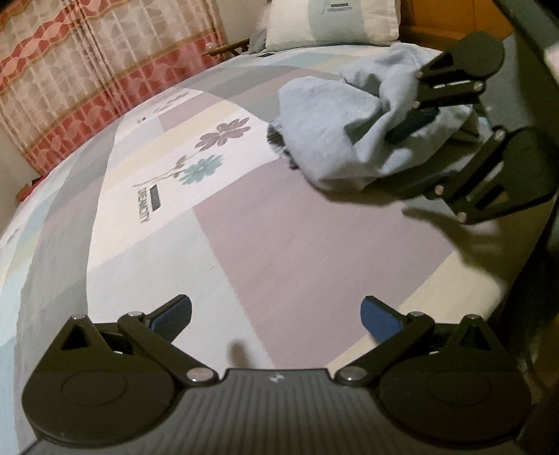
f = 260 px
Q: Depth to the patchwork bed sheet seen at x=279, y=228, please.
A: 243 millimetres
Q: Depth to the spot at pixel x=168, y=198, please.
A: 339 millimetres
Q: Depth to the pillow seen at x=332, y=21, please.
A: 706 millimetres
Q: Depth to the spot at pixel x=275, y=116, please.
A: 423 millimetres
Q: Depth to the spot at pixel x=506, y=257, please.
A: 156 millimetres
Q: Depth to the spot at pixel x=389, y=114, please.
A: 192 millimetres
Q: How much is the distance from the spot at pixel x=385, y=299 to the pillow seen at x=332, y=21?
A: 985 millimetres
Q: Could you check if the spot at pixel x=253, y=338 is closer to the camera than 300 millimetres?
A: yes
